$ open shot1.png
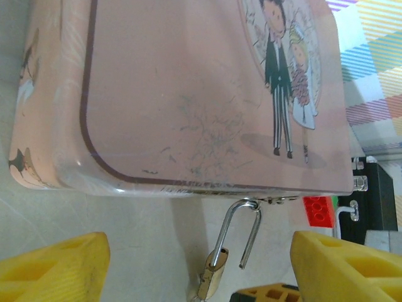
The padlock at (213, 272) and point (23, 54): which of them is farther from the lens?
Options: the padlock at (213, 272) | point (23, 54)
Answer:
the padlock at (213, 272)
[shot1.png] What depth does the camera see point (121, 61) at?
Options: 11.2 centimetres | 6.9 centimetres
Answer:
6.9 centimetres
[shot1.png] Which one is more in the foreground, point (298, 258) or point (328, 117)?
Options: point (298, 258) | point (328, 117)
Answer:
point (298, 258)
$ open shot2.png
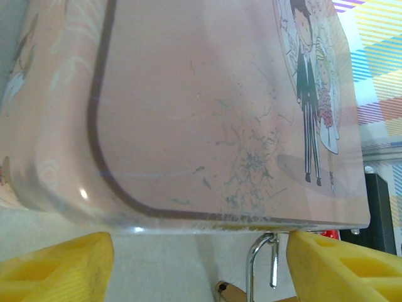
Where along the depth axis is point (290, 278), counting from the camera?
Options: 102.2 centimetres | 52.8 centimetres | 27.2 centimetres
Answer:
27.2 centimetres
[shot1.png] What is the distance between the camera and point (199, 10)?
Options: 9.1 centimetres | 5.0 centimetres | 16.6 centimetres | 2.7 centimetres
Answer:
9.1 centimetres
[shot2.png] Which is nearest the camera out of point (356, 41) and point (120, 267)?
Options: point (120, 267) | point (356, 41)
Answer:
point (120, 267)
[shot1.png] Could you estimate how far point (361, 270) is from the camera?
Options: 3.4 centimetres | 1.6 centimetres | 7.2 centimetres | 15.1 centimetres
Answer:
7.2 centimetres
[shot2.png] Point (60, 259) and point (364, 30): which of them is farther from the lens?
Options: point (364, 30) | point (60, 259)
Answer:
point (364, 30)
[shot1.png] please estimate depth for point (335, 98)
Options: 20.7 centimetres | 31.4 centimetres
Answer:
20.7 centimetres
